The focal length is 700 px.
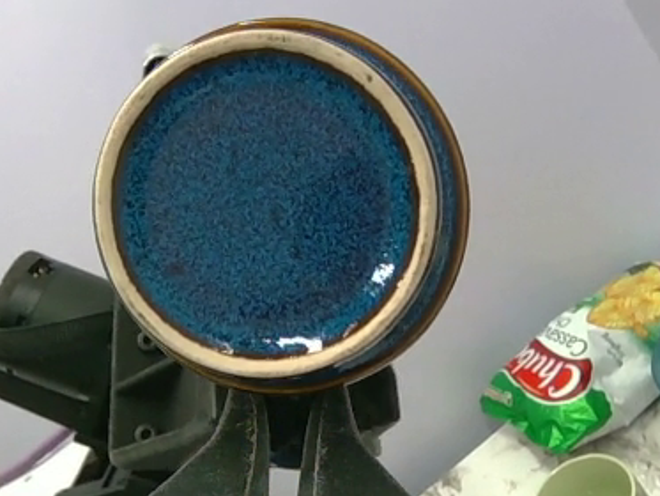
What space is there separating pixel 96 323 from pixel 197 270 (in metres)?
0.203

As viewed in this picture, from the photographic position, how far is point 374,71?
0.104m

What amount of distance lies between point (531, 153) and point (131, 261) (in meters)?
0.724

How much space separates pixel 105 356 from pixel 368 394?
16.8 cm

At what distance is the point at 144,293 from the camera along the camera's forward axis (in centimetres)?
11.1

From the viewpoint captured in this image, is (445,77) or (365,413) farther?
(445,77)

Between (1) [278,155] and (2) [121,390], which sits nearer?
(1) [278,155]

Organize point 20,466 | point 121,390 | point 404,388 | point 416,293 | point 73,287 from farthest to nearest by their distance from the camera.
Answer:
point 404,388 > point 20,466 > point 73,287 > point 121,390 > point 416,293

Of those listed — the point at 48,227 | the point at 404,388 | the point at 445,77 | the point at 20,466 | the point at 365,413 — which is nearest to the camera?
the point at 365,413

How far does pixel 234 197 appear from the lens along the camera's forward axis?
0.111 meters

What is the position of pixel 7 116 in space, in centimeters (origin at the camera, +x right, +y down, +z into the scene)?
(-29.8, -12.1, 65.0)

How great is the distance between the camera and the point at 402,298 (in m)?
0.105

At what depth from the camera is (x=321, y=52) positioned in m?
0.103

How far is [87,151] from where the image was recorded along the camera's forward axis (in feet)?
2.202

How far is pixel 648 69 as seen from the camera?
0.793 meters

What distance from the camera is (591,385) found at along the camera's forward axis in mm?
651

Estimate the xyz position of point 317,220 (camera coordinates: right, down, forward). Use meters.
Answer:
(-0.002, -0.004, 0.109)

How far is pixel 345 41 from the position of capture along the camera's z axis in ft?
0.351

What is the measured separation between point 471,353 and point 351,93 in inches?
29.15

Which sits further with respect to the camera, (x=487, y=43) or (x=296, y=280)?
(x=487, y=43)

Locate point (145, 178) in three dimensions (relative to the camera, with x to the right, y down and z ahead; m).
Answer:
(-0.029, -0.011, 0.111)

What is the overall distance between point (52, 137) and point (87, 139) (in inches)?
1.26

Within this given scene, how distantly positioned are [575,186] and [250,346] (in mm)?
757
